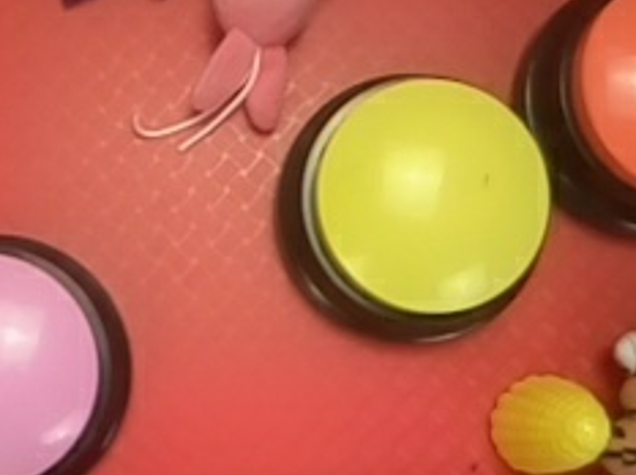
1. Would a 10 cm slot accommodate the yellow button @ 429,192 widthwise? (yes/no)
Yes
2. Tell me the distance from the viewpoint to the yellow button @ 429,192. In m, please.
It's about 0.255 m away.
